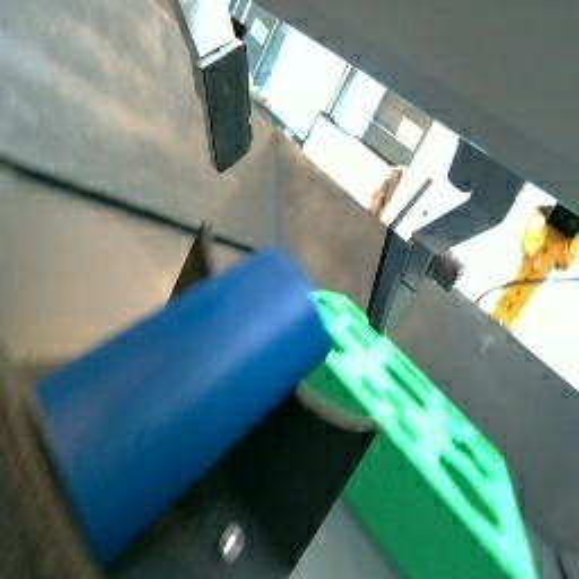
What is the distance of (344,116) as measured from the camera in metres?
2.87

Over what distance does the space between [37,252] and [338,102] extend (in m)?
2.95

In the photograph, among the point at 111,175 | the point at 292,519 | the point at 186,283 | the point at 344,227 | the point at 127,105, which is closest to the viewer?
the point at 292,519

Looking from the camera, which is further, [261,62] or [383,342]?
[261,62]

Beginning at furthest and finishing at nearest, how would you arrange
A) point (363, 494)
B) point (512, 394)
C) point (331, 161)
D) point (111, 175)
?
point (331, 161)
point (512, 394)
point (111, 175)
point (363, 494)

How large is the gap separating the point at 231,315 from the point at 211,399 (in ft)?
0.08

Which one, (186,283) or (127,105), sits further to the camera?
(127,105)

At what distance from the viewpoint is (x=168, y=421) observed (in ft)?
0.36

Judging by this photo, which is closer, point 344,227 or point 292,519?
point 292,519

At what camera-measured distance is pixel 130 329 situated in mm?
127

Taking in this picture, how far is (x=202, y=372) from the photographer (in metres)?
0.12

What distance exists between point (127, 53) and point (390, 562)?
429 millimetres

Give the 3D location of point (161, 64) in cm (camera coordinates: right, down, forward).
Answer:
(-14.8, -20.5, 42.6)

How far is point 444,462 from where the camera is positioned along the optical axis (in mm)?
268

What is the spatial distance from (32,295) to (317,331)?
158mm

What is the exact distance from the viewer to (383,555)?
22.4cm

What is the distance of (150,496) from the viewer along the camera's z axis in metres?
0.10

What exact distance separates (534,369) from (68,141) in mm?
593

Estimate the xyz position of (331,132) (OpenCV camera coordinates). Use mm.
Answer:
(323, -788, 2354)

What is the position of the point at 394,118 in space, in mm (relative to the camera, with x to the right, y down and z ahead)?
(874, -1003, 2749)

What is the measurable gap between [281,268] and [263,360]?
35mm

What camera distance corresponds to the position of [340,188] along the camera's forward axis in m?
0.64

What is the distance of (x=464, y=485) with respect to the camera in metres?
0.27
